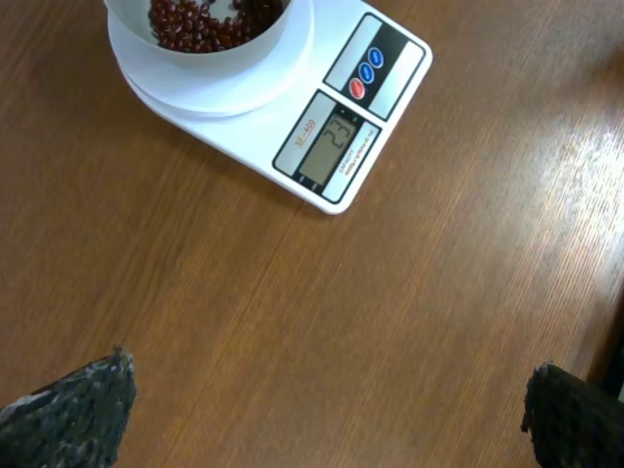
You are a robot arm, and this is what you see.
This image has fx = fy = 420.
(1) does point (x=190, y=220) sit further than 20 cm away from the lens
a) Yes
b) No
Solution: a
(2) Estimate, in the real 3D scene, the distance from point (x=271, y=446) to point (x=321, y=254).
a) 4 cm
b) 6 cm
c) 14 cm
d) 9 cm
Solution: c
(3) What's the distance from my viewpoint to point (x=417, y=441)?
a) 51 cm
b) 29 cm
Solution: b
